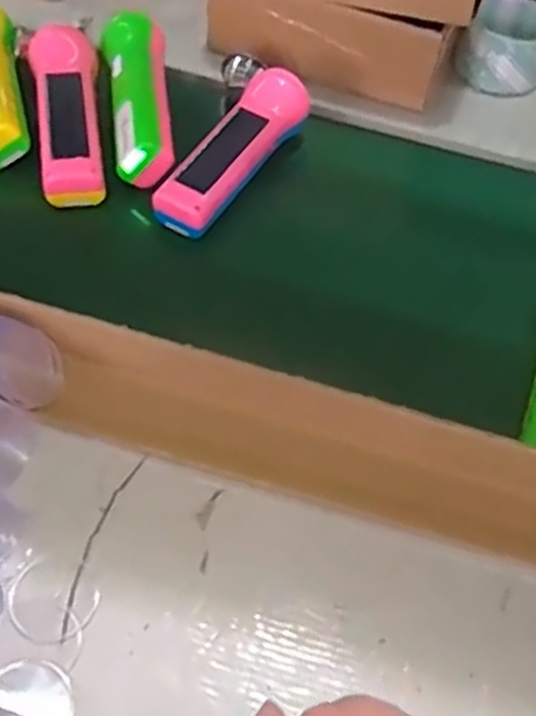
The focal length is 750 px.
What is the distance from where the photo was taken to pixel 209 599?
15.83 inches

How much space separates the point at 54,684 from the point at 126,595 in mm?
55

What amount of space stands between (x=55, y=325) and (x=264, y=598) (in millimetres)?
200

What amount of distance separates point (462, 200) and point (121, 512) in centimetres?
36.8

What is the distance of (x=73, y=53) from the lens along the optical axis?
0.610 m

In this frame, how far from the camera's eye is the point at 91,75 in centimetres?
61.1

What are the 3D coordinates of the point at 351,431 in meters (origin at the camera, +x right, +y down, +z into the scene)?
(0.048, 0.042, 0.427)

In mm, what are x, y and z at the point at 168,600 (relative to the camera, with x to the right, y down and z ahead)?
(-53, 129, 400)

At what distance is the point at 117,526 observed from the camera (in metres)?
0.422

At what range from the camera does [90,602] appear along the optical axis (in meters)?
0.397

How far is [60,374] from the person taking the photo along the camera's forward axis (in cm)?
46.5

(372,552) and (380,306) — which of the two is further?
(380,306)

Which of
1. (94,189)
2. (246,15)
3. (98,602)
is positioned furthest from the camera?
(246,15)

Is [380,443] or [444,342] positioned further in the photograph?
[444,342]

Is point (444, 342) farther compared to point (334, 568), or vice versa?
point (444, 342)

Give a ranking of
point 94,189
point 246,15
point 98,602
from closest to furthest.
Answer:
point 98,602
point 94,189
point 246,15

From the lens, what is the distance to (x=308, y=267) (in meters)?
0.602

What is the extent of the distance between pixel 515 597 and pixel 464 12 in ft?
1.418

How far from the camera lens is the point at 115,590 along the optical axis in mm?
402

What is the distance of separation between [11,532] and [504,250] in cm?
40.7

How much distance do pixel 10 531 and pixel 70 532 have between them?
0.032 m

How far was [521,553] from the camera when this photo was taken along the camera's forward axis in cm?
41.5

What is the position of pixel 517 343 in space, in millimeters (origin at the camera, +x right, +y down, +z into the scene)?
(182, -10, 544)
